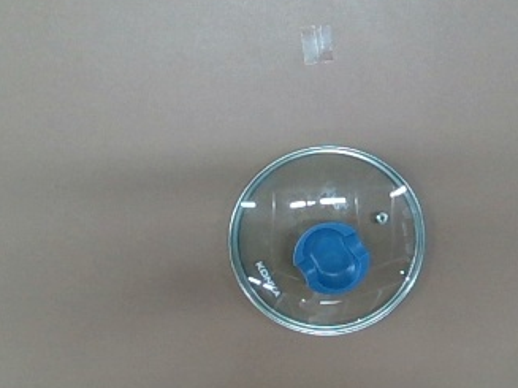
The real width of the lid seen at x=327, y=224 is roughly 17.0 cm.
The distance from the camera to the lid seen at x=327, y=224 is 49.3 cm.
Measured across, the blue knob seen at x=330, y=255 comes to 5.2 cm.
